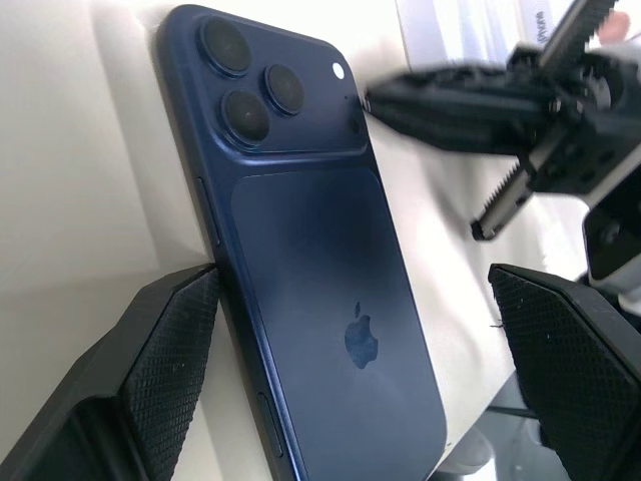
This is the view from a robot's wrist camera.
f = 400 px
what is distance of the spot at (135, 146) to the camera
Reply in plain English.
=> Approximately 90 mm.
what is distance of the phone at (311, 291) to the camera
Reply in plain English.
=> Approximately 107 mm.
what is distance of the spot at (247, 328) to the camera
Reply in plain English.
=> Approximately 95 mm.
